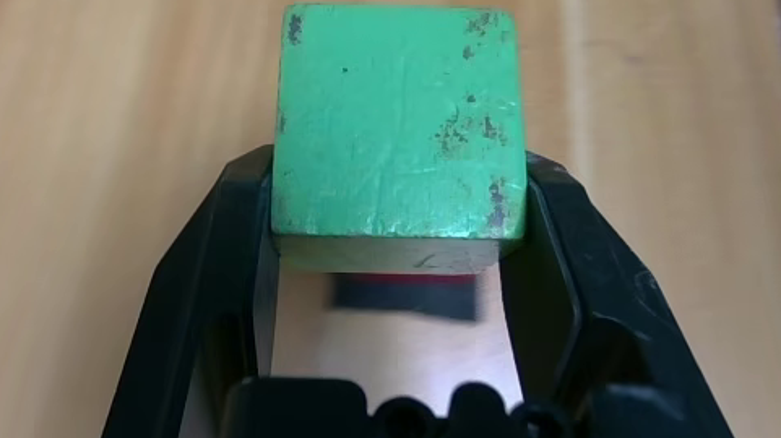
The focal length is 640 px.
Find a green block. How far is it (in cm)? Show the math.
Position in the image: (401, 151)
Opposite edges: (276, 138), (523, 138)
Apparent size = 523 - 276 = 247 px
Physical size: about 3.9 cm
Depth = focal length * physical size / apparent size = 640 * 3.9 / 247 = 10.1 cm
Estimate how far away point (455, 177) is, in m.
0.100
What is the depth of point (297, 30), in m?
0.107
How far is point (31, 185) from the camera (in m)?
0.215
